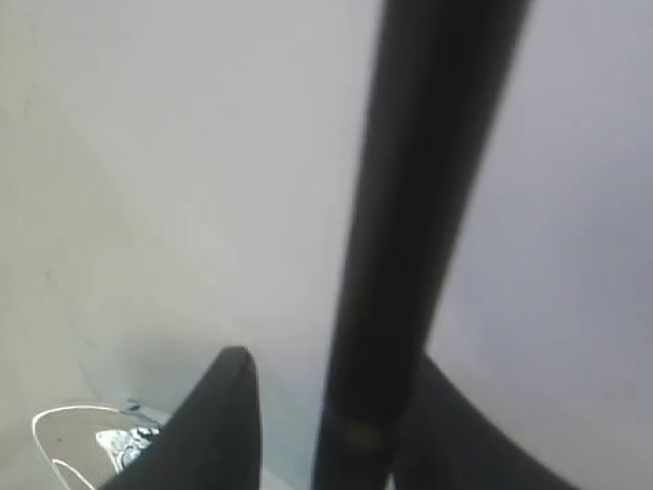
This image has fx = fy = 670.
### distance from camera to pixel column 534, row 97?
Approx. 10.1 centimetres.

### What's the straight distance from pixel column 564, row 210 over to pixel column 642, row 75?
Approx. 2.4 centimetres.

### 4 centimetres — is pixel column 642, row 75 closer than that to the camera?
No.

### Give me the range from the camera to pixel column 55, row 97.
Approx. 21.7 centimetres.

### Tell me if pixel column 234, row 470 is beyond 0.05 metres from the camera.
Yes.

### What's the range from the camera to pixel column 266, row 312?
Approx. 18.1 centimetres.

